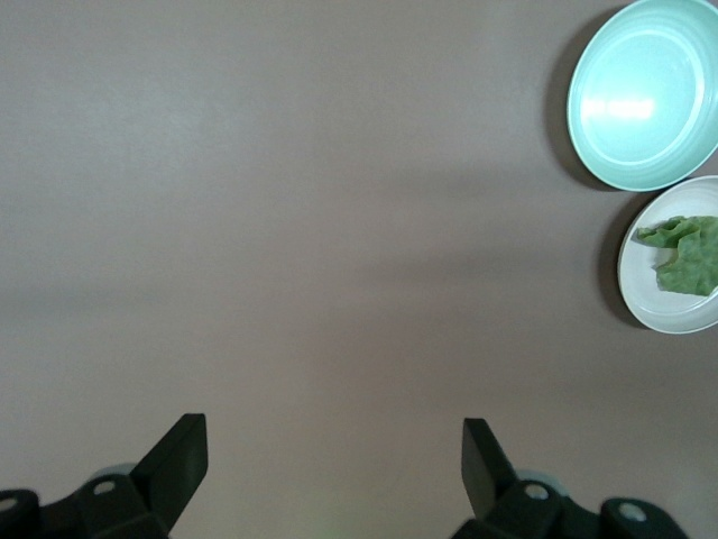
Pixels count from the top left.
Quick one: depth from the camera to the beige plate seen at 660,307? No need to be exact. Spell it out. fifty-six centimetres
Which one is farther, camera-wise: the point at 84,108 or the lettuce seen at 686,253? the lettuce seen at 686,253
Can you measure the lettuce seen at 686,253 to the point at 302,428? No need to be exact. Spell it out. fifty-two centimetres
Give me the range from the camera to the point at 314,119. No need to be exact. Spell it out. forty-six centimetres
